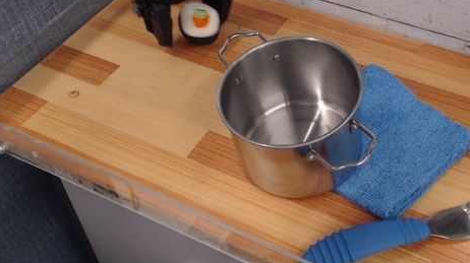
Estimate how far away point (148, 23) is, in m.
0.526
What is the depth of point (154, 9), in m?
0.487
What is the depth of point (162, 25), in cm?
50.3
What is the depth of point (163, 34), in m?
0.512
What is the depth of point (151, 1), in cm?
48.7
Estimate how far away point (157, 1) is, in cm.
48.8
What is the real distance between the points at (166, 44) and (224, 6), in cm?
6.1
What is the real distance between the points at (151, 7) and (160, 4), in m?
0.008
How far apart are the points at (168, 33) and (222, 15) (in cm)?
5.7
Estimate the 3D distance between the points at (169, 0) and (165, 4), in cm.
1.4
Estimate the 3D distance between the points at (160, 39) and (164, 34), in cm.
0.6
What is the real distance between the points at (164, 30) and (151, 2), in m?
0.031
